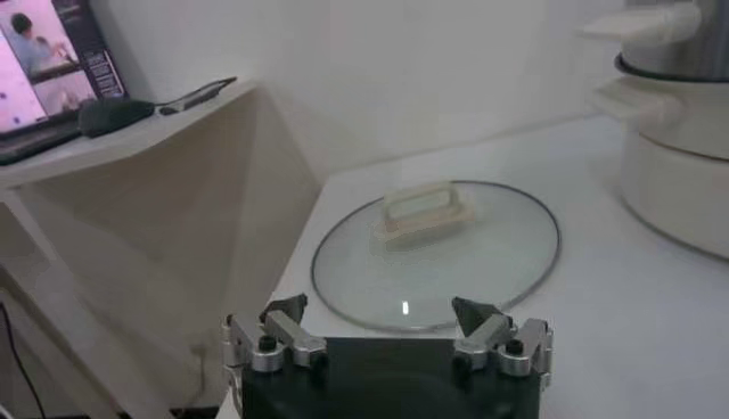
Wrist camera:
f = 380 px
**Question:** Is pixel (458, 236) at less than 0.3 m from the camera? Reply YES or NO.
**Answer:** NO

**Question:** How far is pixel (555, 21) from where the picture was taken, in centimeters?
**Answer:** Somewhere near 57.0 cm.

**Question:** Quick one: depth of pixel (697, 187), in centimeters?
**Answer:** It's about 29.0 cm away.

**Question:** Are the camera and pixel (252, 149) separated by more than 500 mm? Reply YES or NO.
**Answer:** YES

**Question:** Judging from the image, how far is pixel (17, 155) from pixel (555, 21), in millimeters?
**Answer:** roughly 763 mm

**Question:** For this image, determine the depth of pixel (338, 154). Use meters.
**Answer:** Roughly 0.713 m.

